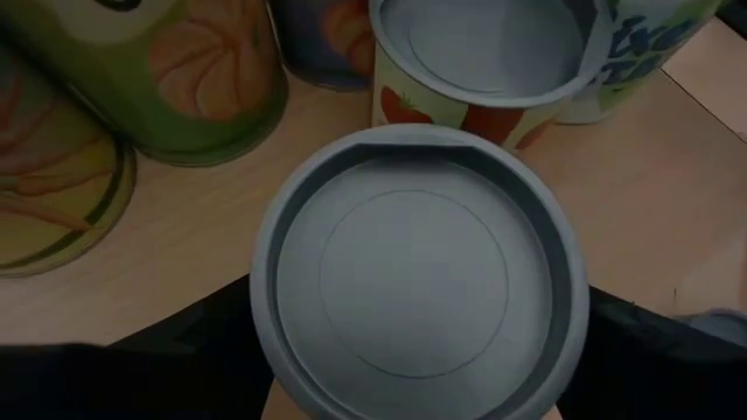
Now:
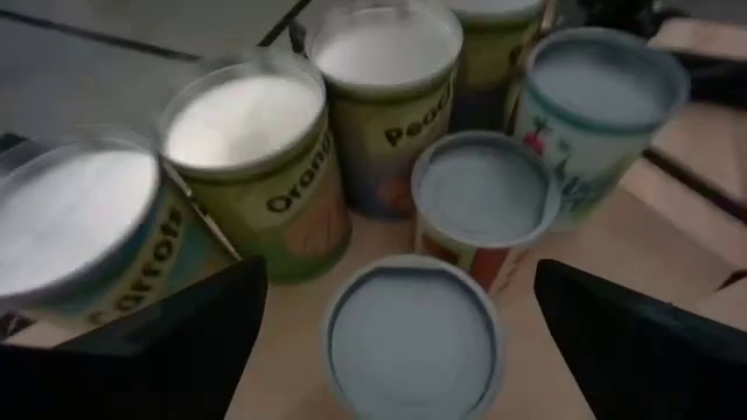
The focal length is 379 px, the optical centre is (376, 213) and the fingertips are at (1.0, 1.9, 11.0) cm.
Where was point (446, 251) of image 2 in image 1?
[417, 114]
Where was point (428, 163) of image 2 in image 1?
out of view
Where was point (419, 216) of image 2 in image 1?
[378, 55]
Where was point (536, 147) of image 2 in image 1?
out of view
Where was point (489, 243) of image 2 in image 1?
[490, 99]
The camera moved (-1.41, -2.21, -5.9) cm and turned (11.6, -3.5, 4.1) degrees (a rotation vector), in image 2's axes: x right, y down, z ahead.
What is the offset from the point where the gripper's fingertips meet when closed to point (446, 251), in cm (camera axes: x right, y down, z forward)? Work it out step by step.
Same point in image 1: (417, 114)
Lens distortion: small
With the camera's turn undone = (417, 114) rotated by (-11.6, 3.5, -4.1) degrees = (435, 189)
Shift in y = 189 − 251 = -62 px
Pixels from centre = 189 − 213 = -24 px
Depth = (focal length × move down − pixels from centre × move ahead) ÷ shift = (379 × (-2.21) − (-24) × (-5.9)) ÷ (-62) = (-837.59 − 141.6) ÷ (-62) = -979.19 ÷ (-62) = 15.8 cm
Right of the camera = (x − centre x) × depth ÷ focal length = (446 − 376) × 15.8 ÷ 379 = 2.9 cm
Down from the camera = (y − centre y) × depth ÷ focal length = (251 − 213) × 15.8 ÷ 379 = 1.6 cm
Offset = (right, down, depth) − fingertips = (2.9, 1.6, 15.8) − (1.0, 1.9, 11.0) = (1.9, -0.3, 4.8) cm
Would the fingertips close on that exact spot? no
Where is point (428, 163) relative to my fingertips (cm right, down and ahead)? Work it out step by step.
Same point in image 1: out of view, so can't triangulate
Depth ≈ 17.7 cm
Right of the camera = (x − centre x) × depth ÷ focal length = (428 − 376) × 17.7 ÷ 379 = 2.4 cm
Down from the camera = (y − centre y) × depth ÷ focal length = (163 − 213) × 17.7 ÷ 379 = -2.3 cm
Offset = (right, down, depth) − fingertips = (2.4, -2.3, 17.7) − (1.0, 1.9, 11.0) = (1.4, -4.2, 6.7) cm
Would the fingertips close on that exact spot? no
